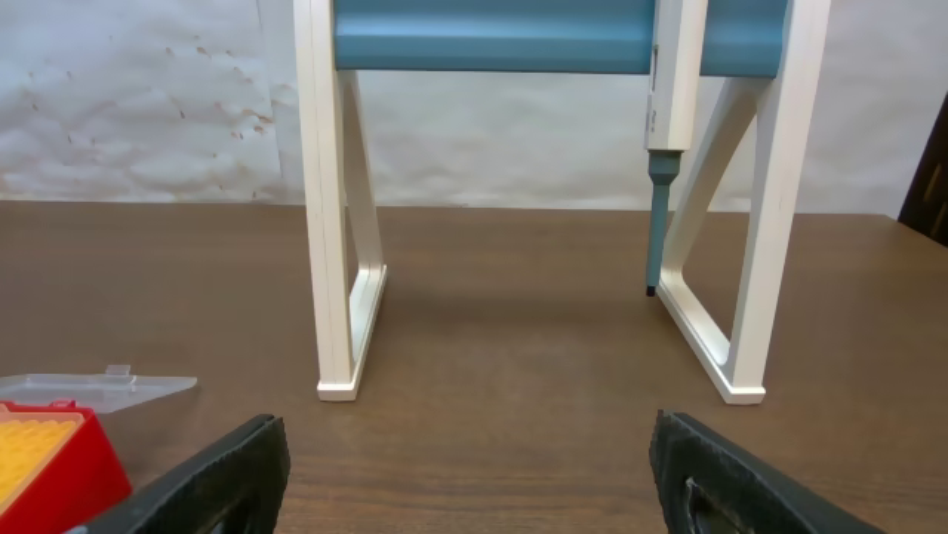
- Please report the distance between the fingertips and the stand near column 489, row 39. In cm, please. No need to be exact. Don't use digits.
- Twenty-four centimetres.
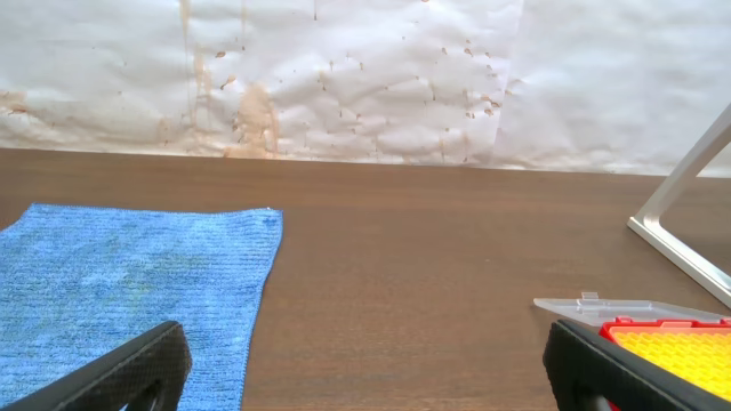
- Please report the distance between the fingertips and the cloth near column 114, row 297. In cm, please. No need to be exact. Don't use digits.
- Thirty-two centimetres.
